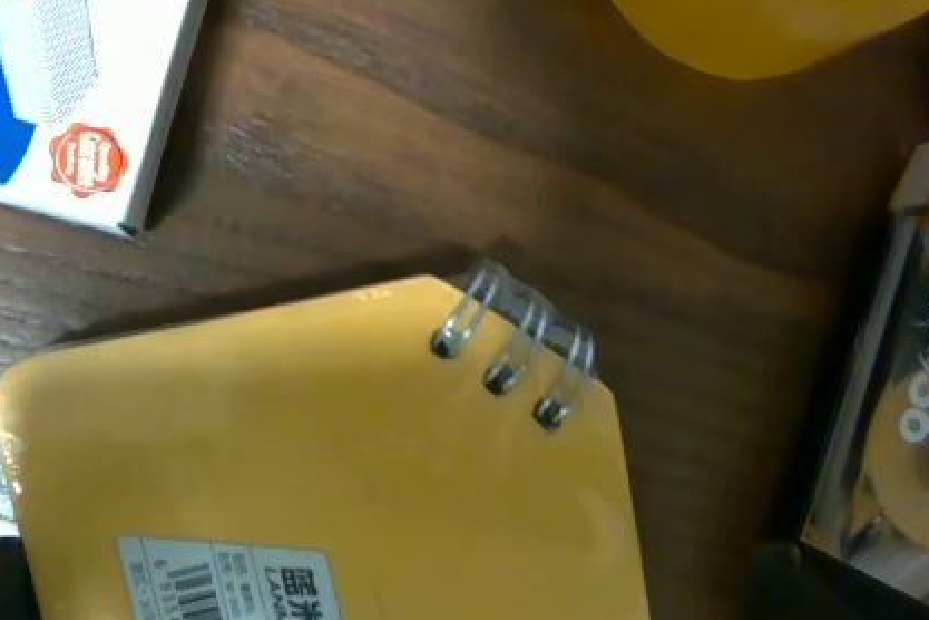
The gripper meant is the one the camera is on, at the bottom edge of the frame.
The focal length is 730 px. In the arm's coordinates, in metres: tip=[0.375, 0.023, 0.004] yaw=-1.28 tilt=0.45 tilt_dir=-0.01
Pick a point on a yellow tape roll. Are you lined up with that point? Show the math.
Yellow tape roll: at (751, 1)
Going straight down, the gripper lands at: (378, 592)
Offset right in the image ≈ 0.050 m
Offset up in the image ≈ 0.080 m
Image right, in the arm's axes = (cos(yaw), sin(yaw)) = (cos(-1.28), sin(-1.28)) = (0.287, -0.958)
Image up, in the arm's axes = (-sin(yaw), cos(yaw)) = (0.958, 0.287)
Move = offset right · image right + offset up · image up = 0.050 · (0.287, -0.958) + 0.080 · (0.958, 0.287) = (0.091, -0.025) m
New position = tip + move = (0.375, 0.023) + (0.091, -0.025) = (0.466, -0.002) m
Distance to move = √(0.091² + (-0.025)²) = 0.094 m
Lined up (within 0.02 m)? 0.094 ≥ 0.02, so no
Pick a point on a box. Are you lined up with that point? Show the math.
Box: at (27, 123)
Going straight down, the gripper lands at: (378, 592)
Offset right in the image ≈ -0.043 m
Offset up in the image ≈ 0.059 m
Image right, in the arm's axes = (cos(yaw), sin(yaw)) = (cos(-1.28), sin(-1.28)) = (0.287, -0.958)
Image up, in the arm's axes = (-sin(yaw), cos(yaw)) = (0.958, 0.287)
Move = offset right · image right + offset up · image up = -0.043 · (0.287, -0.958) + 0.059 · (0.958, 0.287) = (0.044, 0.058) m
New position = tip + move = (0.375, 0.023) + (0.044, 0.058) = (0.419, 0.081) m
Distance to move = √(0.044² + 0.058²) = 0.073 m
Lined up (within 0.02 m)? 0.073 ≥ 0.02, so no
